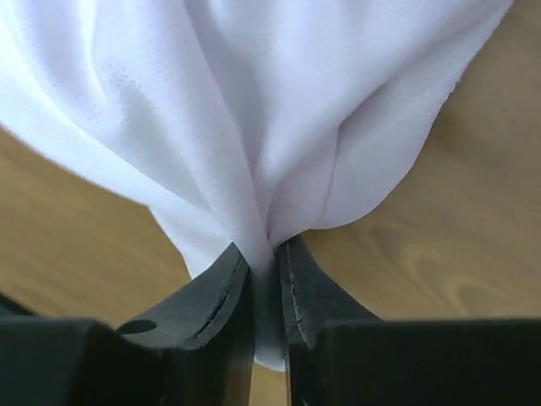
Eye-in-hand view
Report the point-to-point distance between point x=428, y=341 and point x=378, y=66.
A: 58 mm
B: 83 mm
B
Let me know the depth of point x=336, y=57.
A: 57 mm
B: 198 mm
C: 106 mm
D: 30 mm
C
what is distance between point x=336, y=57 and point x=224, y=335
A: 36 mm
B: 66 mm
B
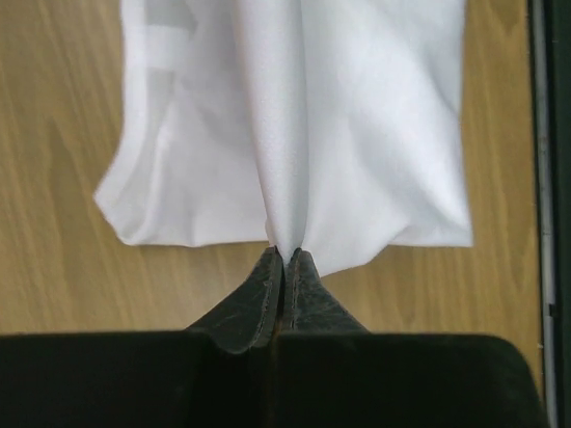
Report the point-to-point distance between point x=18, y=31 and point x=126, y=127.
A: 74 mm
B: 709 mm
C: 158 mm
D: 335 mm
A
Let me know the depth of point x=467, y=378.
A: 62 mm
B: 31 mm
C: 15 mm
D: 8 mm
B
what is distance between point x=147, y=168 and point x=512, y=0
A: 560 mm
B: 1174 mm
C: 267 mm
C
